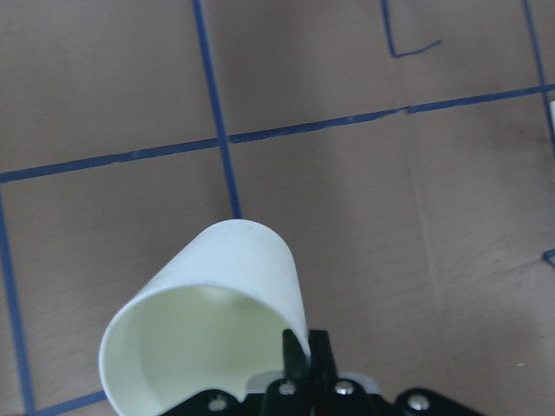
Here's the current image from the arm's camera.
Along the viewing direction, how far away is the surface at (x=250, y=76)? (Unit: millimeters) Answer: ~490 mm.
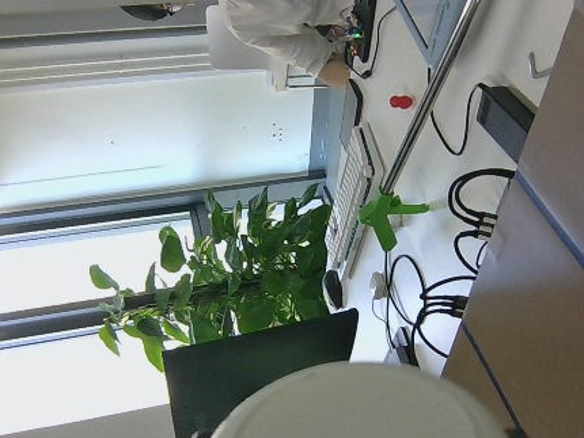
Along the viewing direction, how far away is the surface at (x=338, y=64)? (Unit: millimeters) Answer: ~1632 mm.
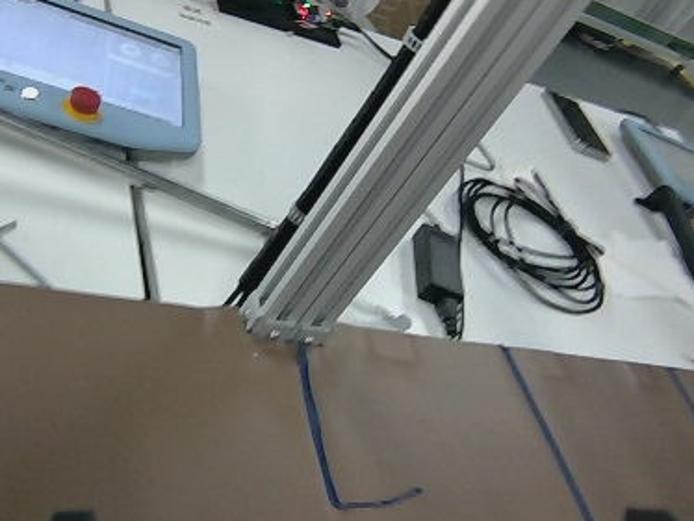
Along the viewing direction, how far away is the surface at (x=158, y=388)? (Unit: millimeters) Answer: ~589 mm.
